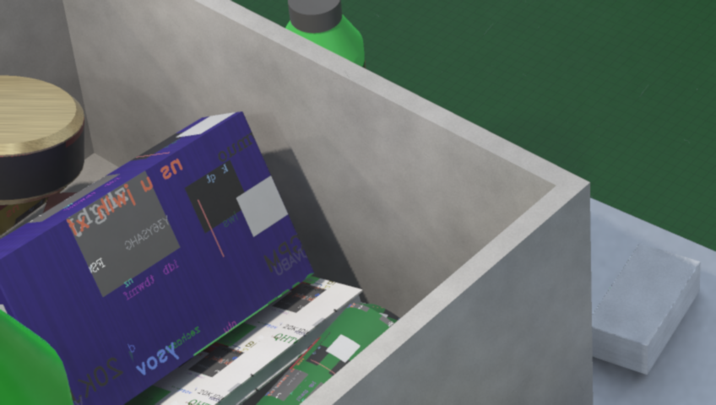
1. Guess how far pixel column 109, row 261 is from the lens. Measure in feet. Leave out the unit.
3.7
2. I need to know: is the block at column 643, row 307 nearer the camera than pixel column 398, row 76 is? (Y/N)
Y.
3. i need the depth for pixel column 593, row 213
Measure in feet. Leave out the unit.
4.3
4. Work out whether pixel column 445, row 6 or pixel column 199, row 50 is the more distant one.
pixel column 445, row 6
